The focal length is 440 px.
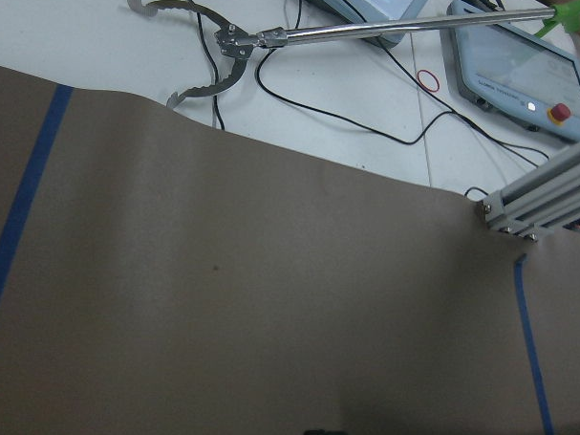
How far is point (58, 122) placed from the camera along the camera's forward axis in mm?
298

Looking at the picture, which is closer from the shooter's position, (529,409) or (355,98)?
(529,409)

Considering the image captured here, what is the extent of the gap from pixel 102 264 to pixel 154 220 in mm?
43

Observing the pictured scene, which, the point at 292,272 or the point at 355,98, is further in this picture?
the point at 355,98

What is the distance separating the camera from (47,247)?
0.262 m

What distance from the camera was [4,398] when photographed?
0.224 metres

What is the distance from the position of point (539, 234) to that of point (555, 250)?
0.047 m

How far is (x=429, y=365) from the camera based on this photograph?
32.9 cm

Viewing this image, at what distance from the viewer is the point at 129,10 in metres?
0.502

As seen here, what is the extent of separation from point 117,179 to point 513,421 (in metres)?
0.339

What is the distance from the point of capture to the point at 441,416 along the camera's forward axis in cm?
31.2

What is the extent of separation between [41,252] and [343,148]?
36.9 cm

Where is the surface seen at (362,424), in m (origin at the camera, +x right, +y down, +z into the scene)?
(0.047, 0.135, 0.290)

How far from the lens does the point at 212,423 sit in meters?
0.257

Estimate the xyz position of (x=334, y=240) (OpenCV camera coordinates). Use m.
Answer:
(0.035, 0.018, 0.346)

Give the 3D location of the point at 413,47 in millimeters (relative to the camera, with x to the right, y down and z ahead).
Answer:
(195, -269, 701)

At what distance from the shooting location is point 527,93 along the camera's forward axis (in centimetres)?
71.7

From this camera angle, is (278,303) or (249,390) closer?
(249,390)

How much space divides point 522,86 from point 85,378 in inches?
29.39

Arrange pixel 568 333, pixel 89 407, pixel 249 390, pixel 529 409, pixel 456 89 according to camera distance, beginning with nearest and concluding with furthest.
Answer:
pixel 89 407
pixel 249 390
pixel 529 409
pixel 568 333
pixel 456 89

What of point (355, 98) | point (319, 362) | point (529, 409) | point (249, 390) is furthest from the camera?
point (355, 98)

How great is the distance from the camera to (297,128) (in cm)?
52.9

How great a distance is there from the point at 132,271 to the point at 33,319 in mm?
58
